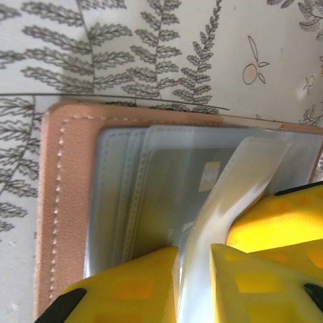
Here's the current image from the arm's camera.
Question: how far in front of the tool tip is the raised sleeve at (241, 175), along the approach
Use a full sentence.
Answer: The remaining forward travel before the fingers are even with the raised sleeve at (241, 175) is 3 cm.

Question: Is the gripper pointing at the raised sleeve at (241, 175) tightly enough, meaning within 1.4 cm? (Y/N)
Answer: N

